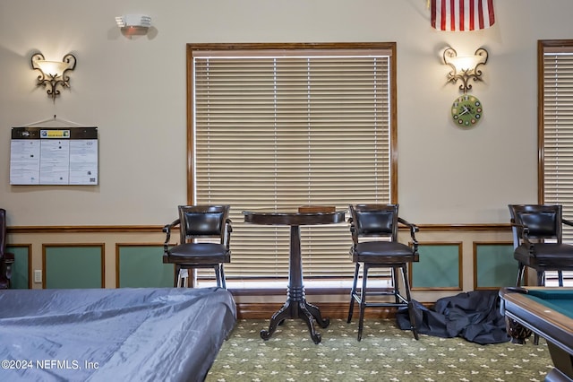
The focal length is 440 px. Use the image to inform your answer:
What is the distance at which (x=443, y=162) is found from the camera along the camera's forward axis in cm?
429

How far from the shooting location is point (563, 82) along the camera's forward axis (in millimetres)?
4355

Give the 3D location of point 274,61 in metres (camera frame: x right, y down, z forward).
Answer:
(-0.12, -1.29, 4.40)

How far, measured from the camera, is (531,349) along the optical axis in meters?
3.25

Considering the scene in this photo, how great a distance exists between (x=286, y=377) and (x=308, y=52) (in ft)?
9.86

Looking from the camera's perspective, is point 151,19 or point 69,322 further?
point 151,19

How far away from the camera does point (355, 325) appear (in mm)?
3904

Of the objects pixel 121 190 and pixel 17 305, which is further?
pixel 121 190

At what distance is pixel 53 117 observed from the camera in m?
4.30

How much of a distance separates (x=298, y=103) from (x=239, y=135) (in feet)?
2.21

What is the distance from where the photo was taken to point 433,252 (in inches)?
167

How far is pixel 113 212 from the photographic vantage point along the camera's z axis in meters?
4.29

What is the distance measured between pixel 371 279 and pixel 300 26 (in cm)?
259

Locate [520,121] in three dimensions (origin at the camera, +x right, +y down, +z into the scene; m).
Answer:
(2.28, -0.68, 4.29)

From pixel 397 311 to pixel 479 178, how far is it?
4.98ft

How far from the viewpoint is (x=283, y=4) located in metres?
4.32

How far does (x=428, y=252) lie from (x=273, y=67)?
2.37 meters

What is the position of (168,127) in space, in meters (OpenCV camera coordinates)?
(-1.15, -0.62, 4.31)

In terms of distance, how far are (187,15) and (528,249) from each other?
3.74m

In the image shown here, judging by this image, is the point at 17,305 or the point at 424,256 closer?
the point at 17,305

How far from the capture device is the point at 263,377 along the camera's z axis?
2822 mm
